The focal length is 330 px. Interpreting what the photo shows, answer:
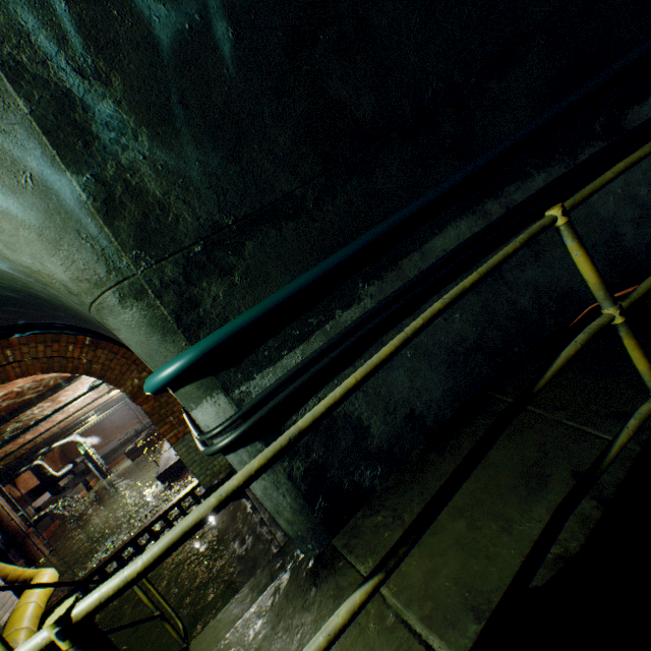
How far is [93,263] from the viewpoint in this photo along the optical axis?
6.23 ft

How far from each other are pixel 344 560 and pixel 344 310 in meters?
1.71

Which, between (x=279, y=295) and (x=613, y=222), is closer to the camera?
(x=279, y=295)

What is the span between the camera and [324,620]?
1811 mm

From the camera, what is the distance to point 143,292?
6.65 feet

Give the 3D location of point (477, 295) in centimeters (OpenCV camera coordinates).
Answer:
(135, -27, 288)

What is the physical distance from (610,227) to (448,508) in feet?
9.07

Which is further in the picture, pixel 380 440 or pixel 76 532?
pixel 76 532

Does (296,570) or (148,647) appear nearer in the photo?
(296,570)

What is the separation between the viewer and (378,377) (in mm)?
2643

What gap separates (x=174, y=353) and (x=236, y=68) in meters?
1.84

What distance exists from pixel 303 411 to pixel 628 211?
10.6 feet

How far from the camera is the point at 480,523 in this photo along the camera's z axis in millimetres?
1761

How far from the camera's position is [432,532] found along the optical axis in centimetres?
189

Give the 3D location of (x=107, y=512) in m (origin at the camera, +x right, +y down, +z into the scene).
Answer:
(-22.35, 19.12, 33.34)

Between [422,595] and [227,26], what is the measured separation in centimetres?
329

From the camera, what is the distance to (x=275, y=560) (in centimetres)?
252

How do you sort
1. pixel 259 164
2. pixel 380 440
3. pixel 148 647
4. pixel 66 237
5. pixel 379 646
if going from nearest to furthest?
pixel 379 646, pixel 66 237, pixel 259 164, pixel 380 440, pixel 148 647

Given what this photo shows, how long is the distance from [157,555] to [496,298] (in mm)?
2991

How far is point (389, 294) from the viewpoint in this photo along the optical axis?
2.64 metres

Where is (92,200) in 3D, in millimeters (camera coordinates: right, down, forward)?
(-1315, -702, 1834)

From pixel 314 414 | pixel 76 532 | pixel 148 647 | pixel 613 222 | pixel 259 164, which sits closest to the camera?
pixel 314 414

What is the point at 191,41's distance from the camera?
1.86 meters
